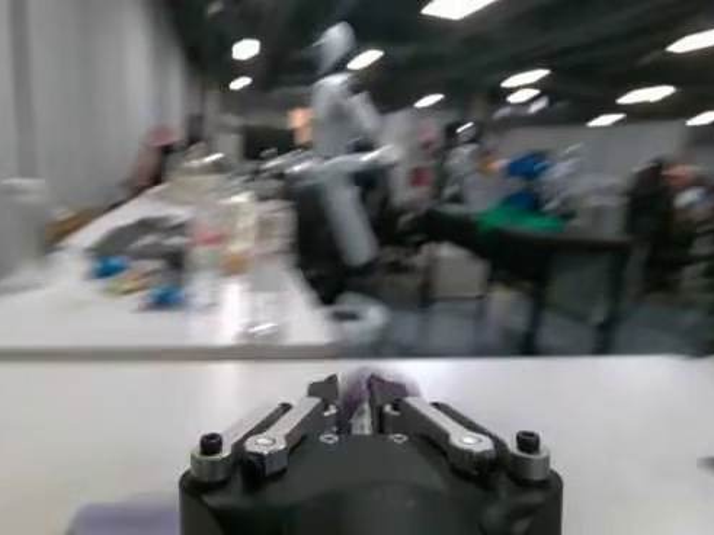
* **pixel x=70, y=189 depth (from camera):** 11 feet
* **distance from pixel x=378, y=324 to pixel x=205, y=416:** 6 feet
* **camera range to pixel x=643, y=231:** 13 feet
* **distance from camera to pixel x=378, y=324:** 8 feet
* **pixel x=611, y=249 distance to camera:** 9 feet
